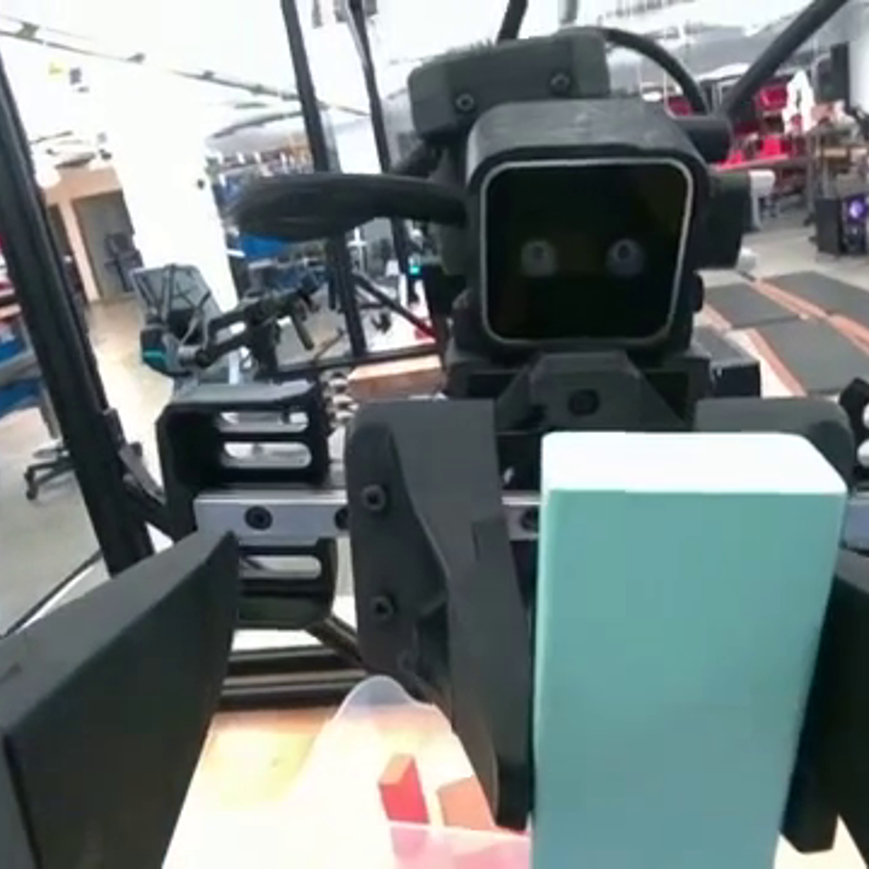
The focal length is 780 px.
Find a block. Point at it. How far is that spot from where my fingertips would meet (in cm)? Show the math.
Where the fingertips would meet: pixel (504, 561), depth: about 10.9 cm
Block: pixel (686, 640), depth: about 8.6 cm
Ahead = object depth - fingertip depth = 8.6 - 10.9 = -2.3 cm
Right of the fingertips: about 1.8 cm
Down from the fingertips: about 0.5 cm
Total distance = sqrt(ahead^2 + right^2 + down^2) = sqrt((-2.3)^2 + 1.8^2 + 0.5^2) = 3.0 cm
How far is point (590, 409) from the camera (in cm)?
17.4
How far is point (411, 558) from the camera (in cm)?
15.7
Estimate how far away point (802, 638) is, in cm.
8.5
